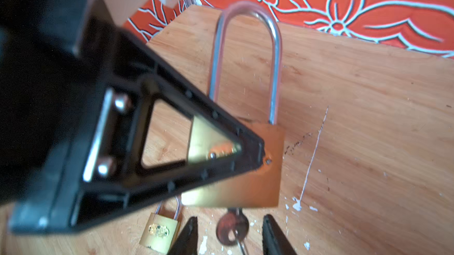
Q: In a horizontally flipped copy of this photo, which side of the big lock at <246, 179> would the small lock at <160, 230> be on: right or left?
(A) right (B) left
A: A
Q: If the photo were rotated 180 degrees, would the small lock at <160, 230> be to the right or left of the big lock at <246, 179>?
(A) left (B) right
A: B
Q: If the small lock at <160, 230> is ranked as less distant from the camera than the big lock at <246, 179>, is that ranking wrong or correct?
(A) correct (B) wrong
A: B
